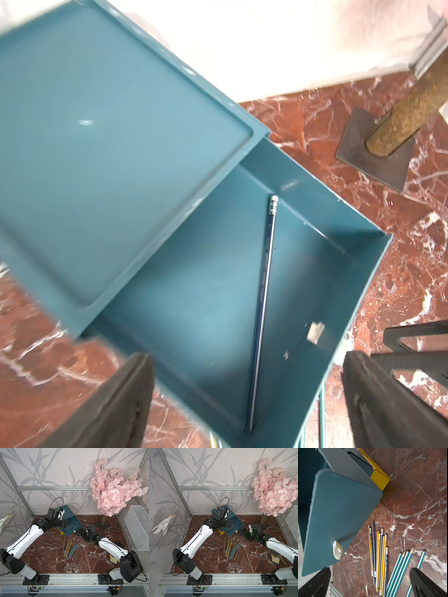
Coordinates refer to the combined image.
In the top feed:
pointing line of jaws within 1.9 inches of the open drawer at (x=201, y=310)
No.
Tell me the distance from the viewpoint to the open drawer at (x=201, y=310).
8.6 inches.
